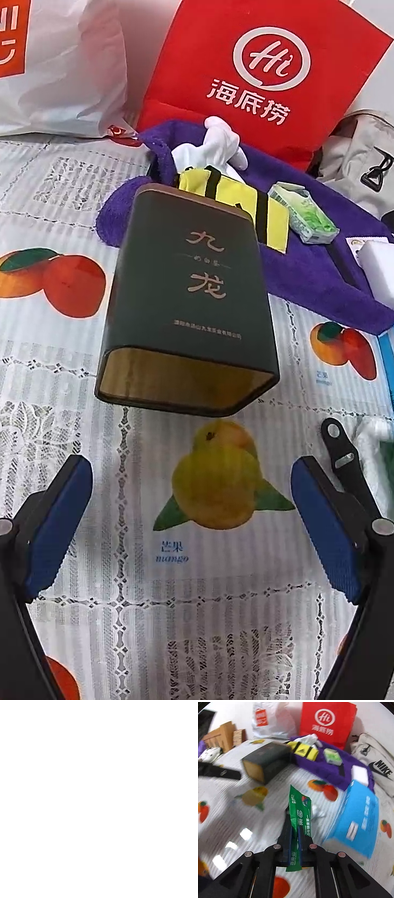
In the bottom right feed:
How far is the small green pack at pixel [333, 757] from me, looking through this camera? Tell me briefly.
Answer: Depth: 278 mm.
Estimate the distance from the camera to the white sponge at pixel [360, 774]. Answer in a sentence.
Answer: I'd say 226 mm.
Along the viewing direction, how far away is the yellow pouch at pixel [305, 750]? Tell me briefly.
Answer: 274 mm.
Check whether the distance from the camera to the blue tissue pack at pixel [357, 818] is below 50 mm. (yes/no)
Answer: no
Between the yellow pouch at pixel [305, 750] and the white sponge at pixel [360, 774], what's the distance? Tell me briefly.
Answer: Just about 191 mm.
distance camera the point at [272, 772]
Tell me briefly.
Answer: Looks like 211 mm.
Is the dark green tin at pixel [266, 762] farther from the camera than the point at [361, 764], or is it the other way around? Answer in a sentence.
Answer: The point at [361, 764] is the farther one.
